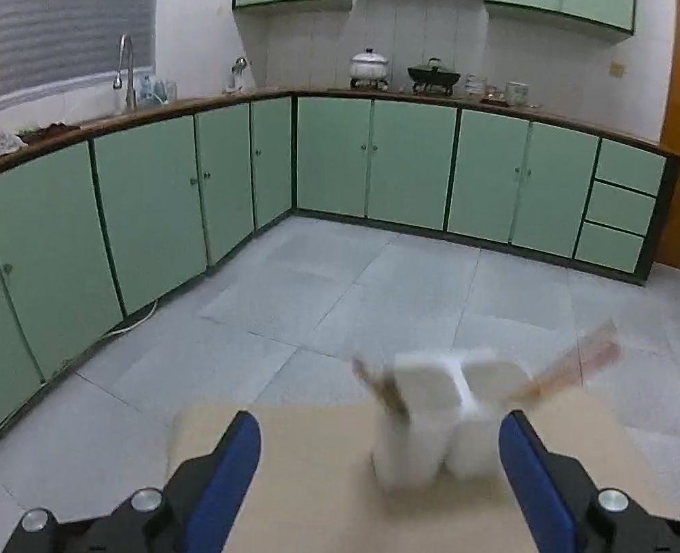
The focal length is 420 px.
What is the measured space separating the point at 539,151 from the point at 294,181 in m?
1.425

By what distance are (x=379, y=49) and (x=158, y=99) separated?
142.0cm

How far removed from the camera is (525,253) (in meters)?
2.146

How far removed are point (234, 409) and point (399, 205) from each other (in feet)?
6.499

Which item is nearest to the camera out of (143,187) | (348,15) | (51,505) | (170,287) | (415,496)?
(415,496)

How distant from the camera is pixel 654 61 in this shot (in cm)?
176.2

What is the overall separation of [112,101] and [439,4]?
6.449 feet

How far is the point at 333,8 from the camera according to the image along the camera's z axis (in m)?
2.383

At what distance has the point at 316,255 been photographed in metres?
2.111

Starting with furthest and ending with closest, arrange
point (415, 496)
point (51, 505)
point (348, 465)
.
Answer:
point (51, 505)
point (348, 465)
point (415, 496)

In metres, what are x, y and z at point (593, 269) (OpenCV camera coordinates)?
(1.388, -0.066, 2.006)

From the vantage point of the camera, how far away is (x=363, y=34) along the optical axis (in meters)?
2.450

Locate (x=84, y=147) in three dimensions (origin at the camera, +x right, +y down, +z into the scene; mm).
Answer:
(-846, -440, 1146)

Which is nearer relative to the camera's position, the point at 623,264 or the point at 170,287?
the point at 170,287

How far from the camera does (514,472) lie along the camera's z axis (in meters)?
0.101

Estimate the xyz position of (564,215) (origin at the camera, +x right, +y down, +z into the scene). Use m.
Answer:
(1.169, -0.343, 1.959)

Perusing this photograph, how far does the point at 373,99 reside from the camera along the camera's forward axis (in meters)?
2.119

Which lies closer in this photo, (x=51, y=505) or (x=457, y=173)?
(x=51, y=505)

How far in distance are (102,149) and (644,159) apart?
2.361m

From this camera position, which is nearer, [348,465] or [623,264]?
[348,465]

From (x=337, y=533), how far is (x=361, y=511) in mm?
35

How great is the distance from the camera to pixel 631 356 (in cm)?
137.0

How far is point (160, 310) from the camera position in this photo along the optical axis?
1.643m
